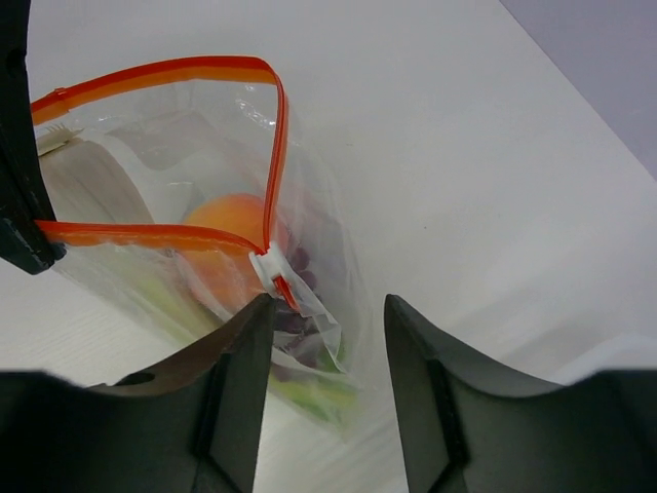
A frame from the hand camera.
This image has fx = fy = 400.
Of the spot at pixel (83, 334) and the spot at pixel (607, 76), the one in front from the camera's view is the spot at pixel (83, 334).
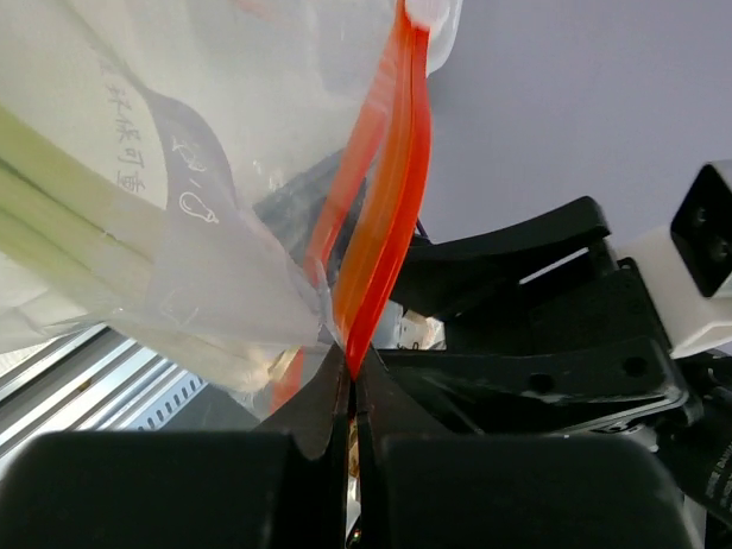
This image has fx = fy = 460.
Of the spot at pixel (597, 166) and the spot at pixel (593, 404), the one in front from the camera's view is the spot at pixel (593, 404).
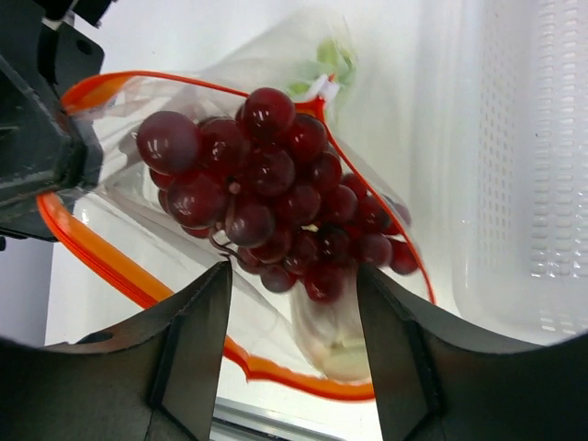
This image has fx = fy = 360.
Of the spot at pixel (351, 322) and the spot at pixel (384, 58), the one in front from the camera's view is the spot at pixel (351, 322).
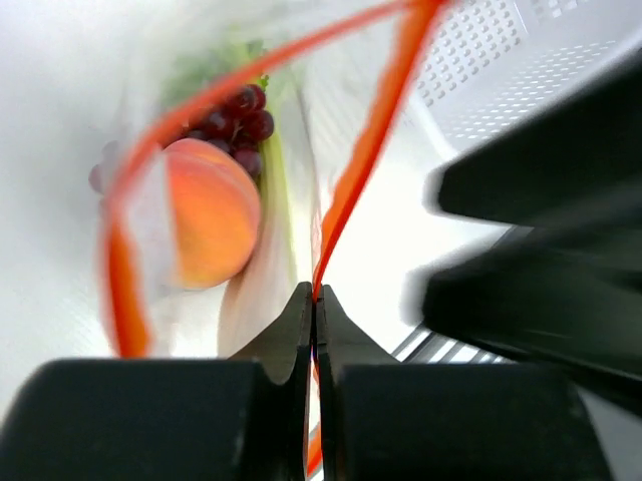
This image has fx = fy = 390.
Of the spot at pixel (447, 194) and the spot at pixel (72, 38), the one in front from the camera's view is the spot at pixel (447, 194).
